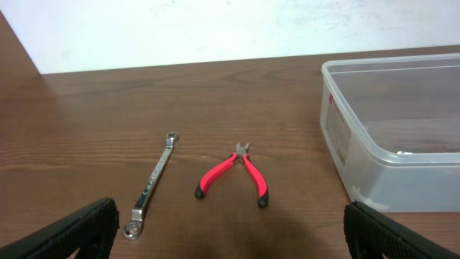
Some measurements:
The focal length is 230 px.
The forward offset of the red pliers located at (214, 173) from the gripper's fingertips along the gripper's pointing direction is 17.2 cm.
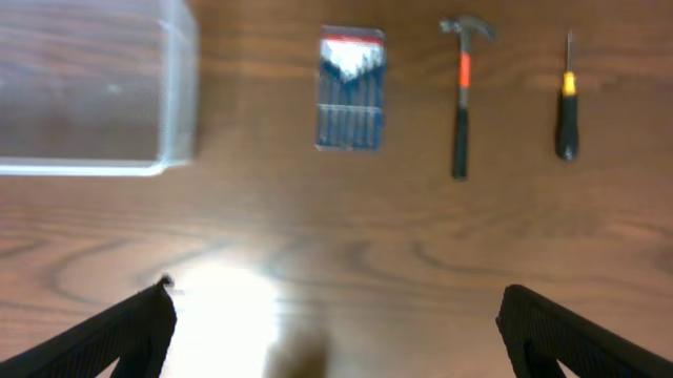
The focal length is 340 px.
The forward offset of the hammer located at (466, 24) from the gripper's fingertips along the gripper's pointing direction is 35.9 cm.
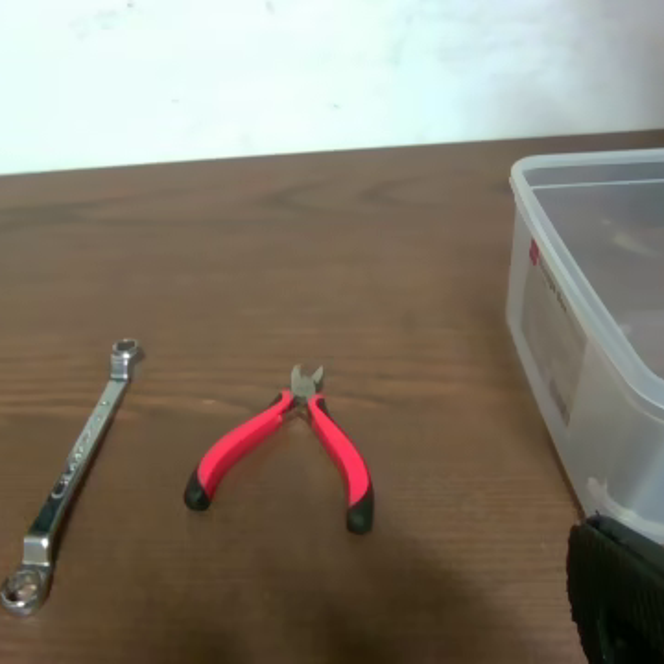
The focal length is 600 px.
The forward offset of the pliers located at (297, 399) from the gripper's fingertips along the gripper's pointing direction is 20.9 cm.
